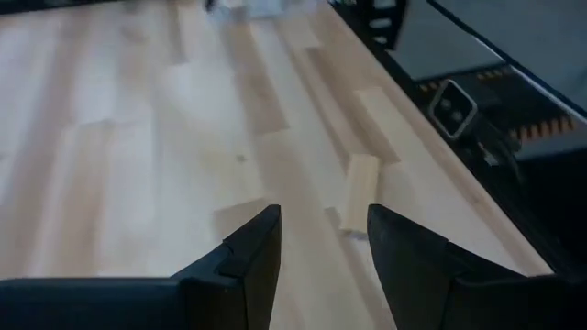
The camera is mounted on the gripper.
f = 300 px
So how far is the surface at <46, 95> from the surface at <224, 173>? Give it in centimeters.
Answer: 24.8
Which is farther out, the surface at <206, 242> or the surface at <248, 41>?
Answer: surface at <248, 41>
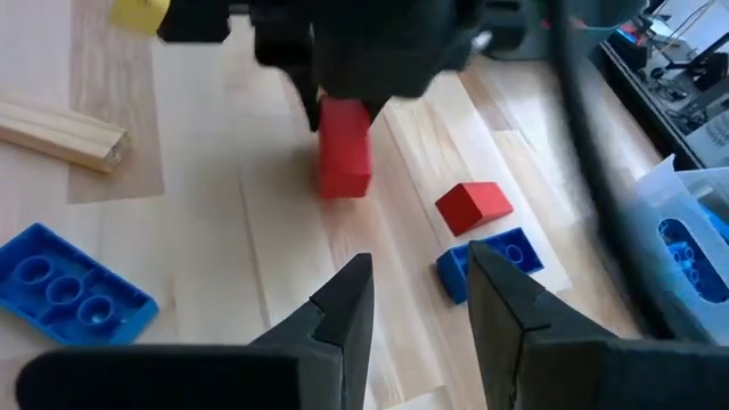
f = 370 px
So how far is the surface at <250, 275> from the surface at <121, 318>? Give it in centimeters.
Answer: 6.3
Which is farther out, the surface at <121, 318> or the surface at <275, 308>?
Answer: surface at <275, 308>
